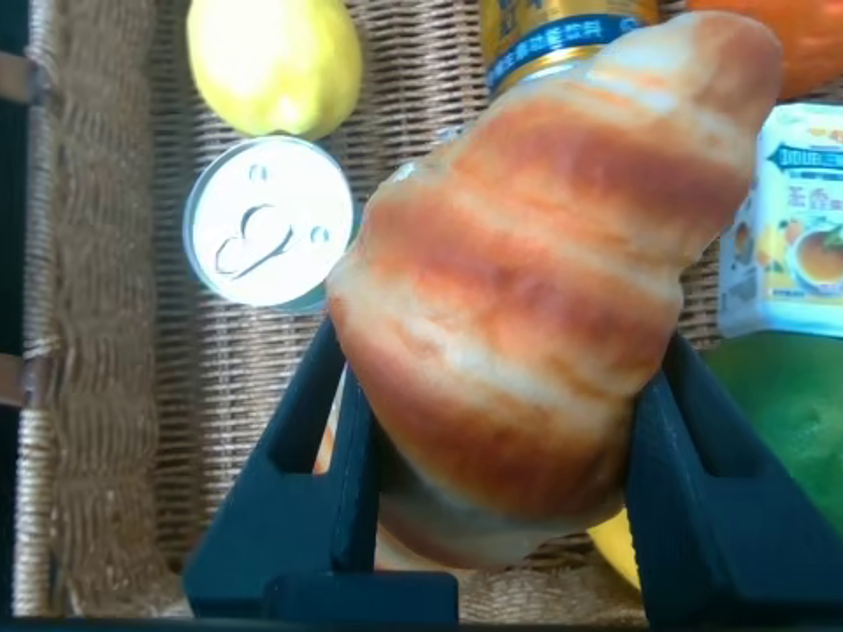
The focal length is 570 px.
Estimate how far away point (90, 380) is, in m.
0.206
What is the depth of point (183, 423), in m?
0.243
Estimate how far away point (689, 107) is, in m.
0.086
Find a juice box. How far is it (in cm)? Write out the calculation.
Pixel: (805, 222)
Endpoints: (800, 333), (806, 104)
Size in the image = √((806 − 800)² + (333 − 104)²) = 229 px
Physical size ≈ 8.0 cm
Depth = focal length × physical size / size in the image = 570 × 8.0 / 229 = 19.9 cm
